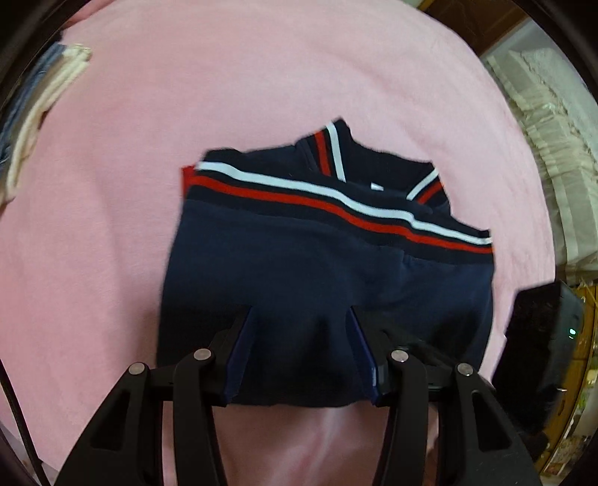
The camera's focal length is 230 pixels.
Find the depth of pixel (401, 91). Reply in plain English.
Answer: Roughly 10.2 in.
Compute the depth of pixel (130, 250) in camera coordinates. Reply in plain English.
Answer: I'd say 5.9 in.
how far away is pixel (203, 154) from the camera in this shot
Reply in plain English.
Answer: About 6.4 in.
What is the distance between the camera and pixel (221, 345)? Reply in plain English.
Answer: Roughly 3.3 in.
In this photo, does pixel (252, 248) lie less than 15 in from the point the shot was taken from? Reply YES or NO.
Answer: YES.
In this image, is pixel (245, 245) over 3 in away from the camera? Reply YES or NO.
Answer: YES.
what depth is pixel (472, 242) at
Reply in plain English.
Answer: 8.2 in or so.
